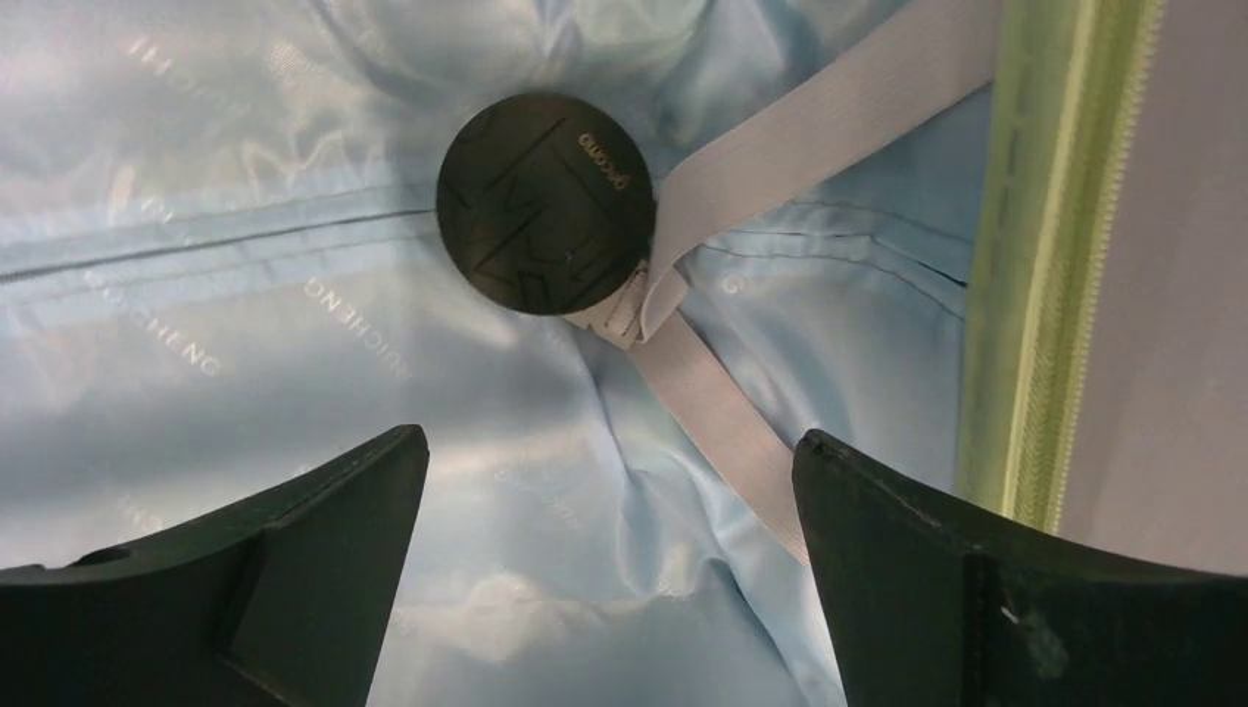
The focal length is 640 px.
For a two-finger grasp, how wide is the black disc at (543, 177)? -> It's about 2.4 inches across.
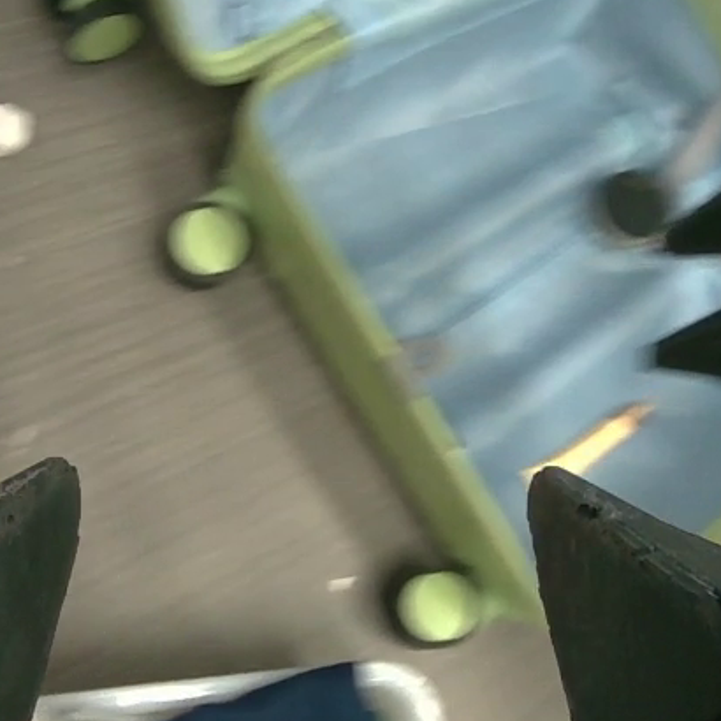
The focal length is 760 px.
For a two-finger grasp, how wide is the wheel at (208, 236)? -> It's about 2.5 inches across.
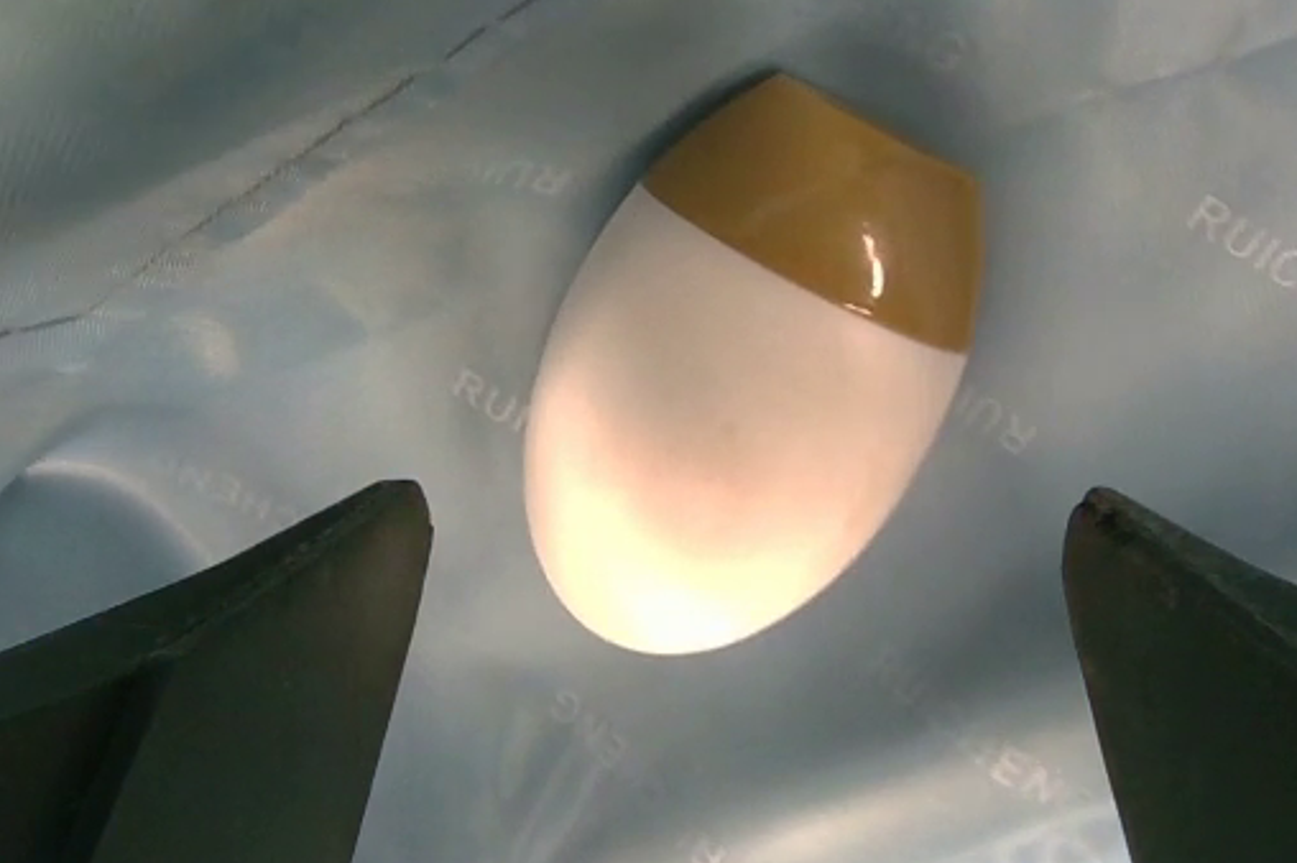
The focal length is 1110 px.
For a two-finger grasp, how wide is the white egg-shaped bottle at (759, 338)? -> It's about 2.4 inches across.
